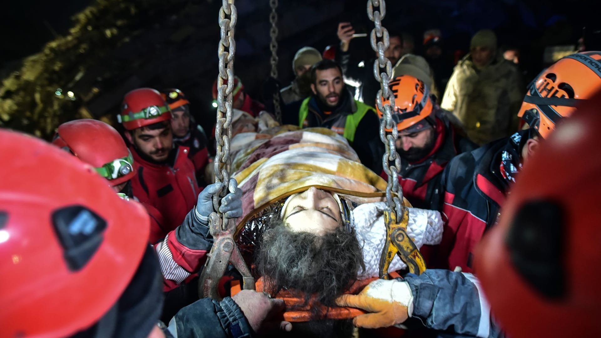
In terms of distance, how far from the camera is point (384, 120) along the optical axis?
2.08 m

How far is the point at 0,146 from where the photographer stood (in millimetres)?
906

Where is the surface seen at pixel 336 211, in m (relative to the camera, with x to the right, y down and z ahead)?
(0.28, 0.32, 2.74)

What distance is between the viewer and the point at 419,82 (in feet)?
12.2

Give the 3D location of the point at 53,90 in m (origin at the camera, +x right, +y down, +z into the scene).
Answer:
(-4.77, -1.51, 7.00)

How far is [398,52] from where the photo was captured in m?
6.31

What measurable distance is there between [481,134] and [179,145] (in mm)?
4678

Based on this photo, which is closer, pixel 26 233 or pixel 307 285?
pixel 26 233

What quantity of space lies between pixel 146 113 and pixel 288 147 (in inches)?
62.1

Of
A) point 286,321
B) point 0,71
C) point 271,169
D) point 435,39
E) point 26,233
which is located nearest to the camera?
point 26,233

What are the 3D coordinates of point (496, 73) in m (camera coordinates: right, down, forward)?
(3.15, -1.53, 5.82)

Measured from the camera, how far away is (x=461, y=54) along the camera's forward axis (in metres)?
8.88

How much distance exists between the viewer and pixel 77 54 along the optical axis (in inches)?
289

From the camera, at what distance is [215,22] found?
861 cm

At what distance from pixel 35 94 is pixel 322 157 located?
21.1 ft

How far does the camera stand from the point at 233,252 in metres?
2.19

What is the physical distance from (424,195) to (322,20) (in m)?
7.93

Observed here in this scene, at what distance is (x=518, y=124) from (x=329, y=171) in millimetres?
4663

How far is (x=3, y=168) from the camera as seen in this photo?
0.88m

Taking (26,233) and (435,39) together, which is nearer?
(26,233)

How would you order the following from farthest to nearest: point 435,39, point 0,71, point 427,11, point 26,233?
point 427,11 > point 435,39 > point 0,71 > point 26,233

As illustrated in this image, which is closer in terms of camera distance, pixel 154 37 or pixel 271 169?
pixel 271 169

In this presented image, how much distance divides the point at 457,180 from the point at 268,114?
2682mm
